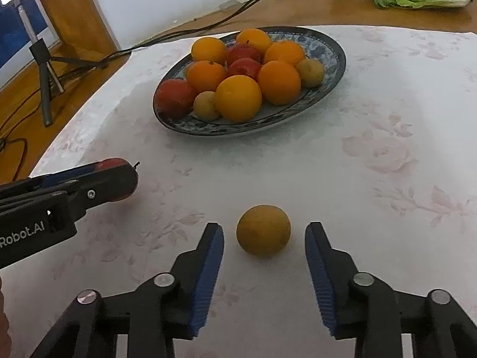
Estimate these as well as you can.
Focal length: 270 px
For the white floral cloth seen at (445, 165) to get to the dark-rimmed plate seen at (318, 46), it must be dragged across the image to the left.
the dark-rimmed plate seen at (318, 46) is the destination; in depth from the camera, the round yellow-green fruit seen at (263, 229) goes farther
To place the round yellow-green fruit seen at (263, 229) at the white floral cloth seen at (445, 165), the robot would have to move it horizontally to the right in the image.
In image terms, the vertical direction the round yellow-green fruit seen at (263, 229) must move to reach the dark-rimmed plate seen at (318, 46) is up.
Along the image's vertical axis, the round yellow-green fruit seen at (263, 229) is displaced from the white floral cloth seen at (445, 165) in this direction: down.
